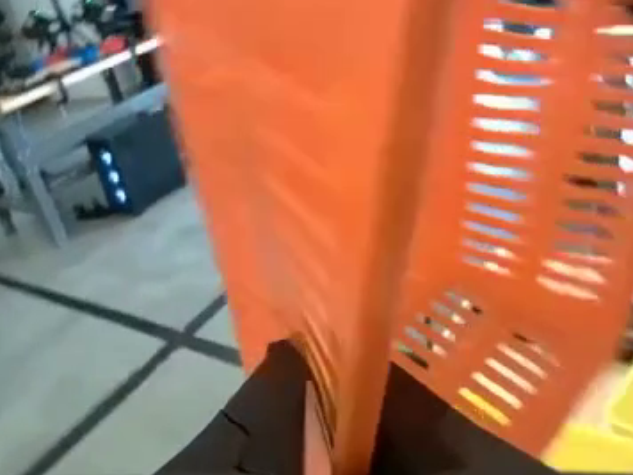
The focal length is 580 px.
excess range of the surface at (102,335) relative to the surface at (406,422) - 2.3 meters
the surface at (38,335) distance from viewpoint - 2.4 meters
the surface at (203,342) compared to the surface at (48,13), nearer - the surface at (203,342)
